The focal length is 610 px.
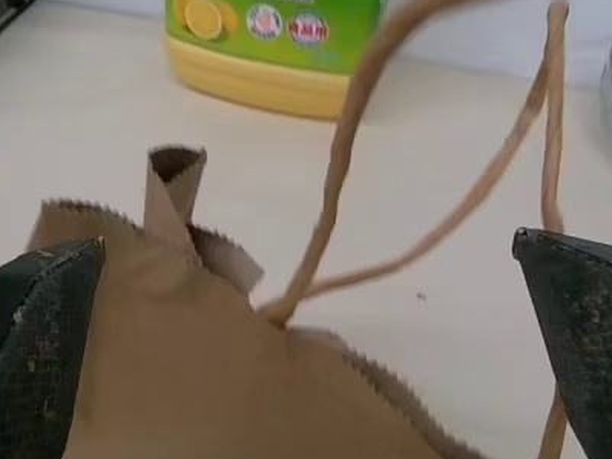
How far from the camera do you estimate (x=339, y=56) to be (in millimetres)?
403

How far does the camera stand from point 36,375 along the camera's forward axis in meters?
0.072

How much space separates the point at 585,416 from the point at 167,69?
443mm

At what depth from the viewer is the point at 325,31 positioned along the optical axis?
1.285 ft

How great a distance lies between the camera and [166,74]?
1.547 feet

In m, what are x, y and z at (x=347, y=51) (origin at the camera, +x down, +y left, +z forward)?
(-0.118, -0.027, 0.402)

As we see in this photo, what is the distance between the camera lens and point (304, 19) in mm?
387

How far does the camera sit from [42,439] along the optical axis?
7.4 centimetres

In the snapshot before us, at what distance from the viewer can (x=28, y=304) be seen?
0.071 metres

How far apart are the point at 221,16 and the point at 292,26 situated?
0.049 meters

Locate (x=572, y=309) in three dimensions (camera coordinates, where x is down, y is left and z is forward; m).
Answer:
(0.011, -0.038, 0.091)

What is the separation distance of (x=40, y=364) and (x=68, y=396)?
12 mm

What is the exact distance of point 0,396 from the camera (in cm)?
6.3

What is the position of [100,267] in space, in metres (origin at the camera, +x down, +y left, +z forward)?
(0.007, 0.035, 0.102)

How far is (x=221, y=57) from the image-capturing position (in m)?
0.418

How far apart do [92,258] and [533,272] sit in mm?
72
